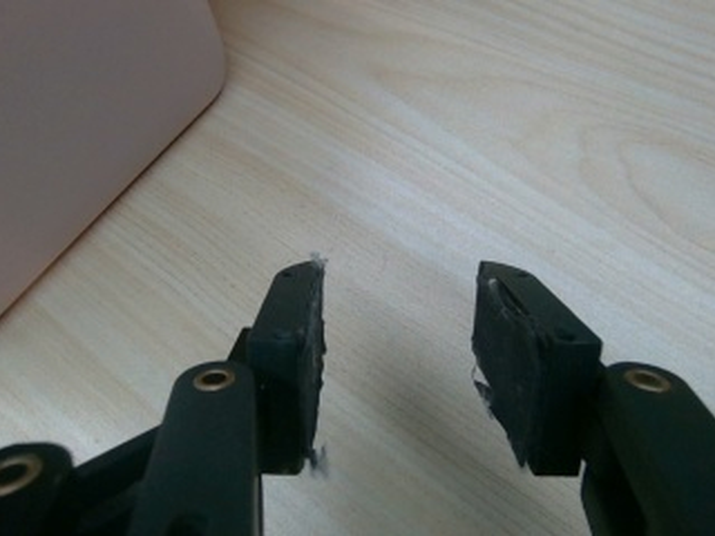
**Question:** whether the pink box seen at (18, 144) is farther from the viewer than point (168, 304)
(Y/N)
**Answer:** N

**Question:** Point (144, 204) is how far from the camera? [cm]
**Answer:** about 16.3 cm

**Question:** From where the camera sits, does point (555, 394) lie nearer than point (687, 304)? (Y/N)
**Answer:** Y

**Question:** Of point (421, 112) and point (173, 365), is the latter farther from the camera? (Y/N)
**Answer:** N

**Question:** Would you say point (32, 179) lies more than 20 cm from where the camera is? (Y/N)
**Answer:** N

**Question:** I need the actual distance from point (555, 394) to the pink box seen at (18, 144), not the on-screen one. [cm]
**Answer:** about 13.9 cm

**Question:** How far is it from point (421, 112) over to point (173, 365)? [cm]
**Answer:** about 11.5 cm

